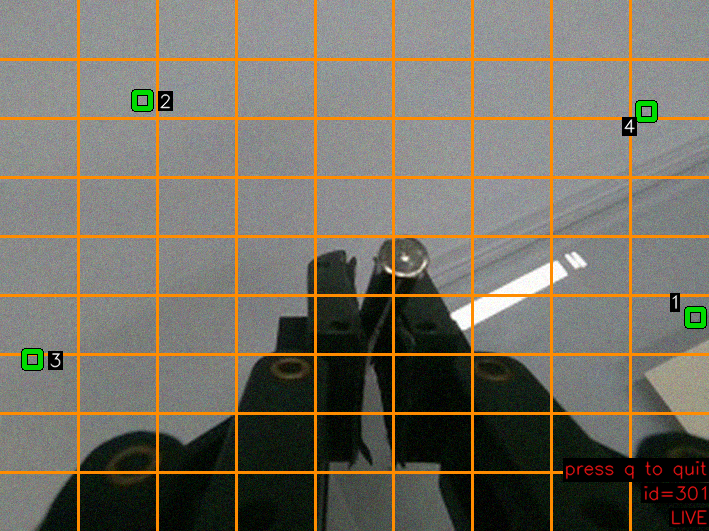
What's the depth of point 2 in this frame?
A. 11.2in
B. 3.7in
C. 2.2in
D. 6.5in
D
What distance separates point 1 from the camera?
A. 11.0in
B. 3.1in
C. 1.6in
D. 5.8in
D
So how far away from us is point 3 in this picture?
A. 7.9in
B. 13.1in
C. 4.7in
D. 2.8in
C
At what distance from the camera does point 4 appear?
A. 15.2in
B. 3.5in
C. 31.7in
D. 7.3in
D
